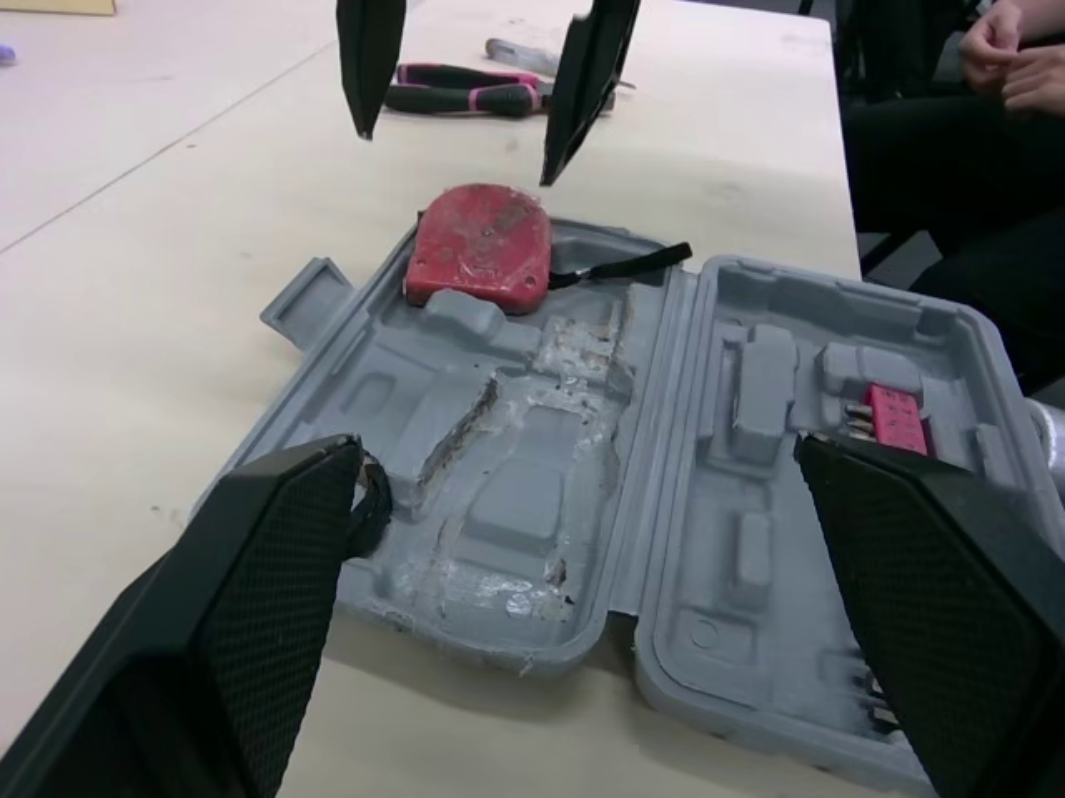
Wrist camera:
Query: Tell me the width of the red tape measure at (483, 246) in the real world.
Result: About 5.7 cm.
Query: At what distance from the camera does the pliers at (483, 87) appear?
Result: About 45.3 cm.
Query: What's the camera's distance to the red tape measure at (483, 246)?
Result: About 27.9 cm.
